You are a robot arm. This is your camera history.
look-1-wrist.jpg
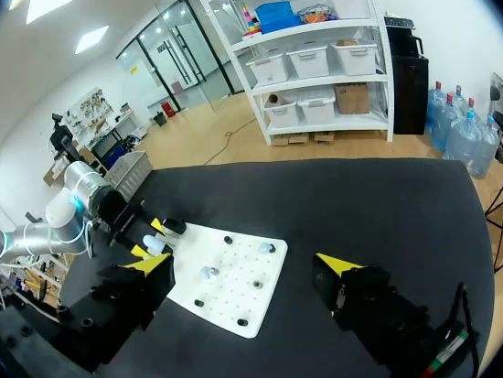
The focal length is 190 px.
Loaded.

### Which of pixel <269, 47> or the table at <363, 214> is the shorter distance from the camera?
The table at <363, 214>.

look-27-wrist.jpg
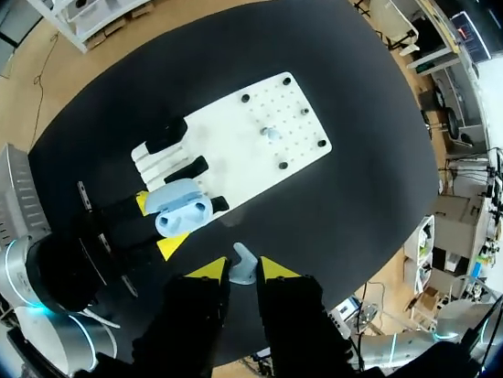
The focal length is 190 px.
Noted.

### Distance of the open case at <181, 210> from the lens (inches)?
Approx. 5.7 inches.

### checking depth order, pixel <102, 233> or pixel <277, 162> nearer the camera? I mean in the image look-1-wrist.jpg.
Pixel <277, 162>.

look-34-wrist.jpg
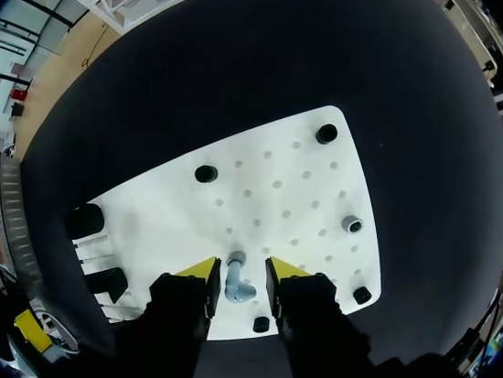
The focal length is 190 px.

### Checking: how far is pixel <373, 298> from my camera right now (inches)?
Approx. 4.6 inches.

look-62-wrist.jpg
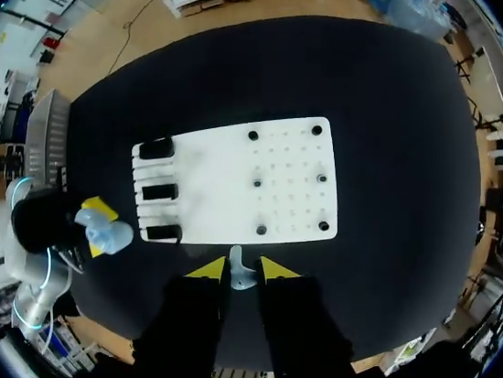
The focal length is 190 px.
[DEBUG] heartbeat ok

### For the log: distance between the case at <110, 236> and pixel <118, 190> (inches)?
Approx. 7.7 inches.

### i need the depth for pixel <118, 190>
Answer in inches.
Approx. 11.3 inches.

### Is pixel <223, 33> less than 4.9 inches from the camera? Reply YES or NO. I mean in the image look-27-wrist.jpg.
NO.

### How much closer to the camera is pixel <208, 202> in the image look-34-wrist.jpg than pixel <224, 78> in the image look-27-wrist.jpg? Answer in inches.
5.9 inches.

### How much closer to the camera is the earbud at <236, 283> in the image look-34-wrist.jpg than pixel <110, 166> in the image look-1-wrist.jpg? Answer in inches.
115.6 inches.

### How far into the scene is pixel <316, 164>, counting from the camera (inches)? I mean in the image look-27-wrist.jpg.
Approx. 12.4 inches.

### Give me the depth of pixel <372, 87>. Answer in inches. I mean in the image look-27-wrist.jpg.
Approx. 13.0 inches.

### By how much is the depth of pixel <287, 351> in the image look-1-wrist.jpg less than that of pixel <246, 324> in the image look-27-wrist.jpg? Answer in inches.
5.3 inches.

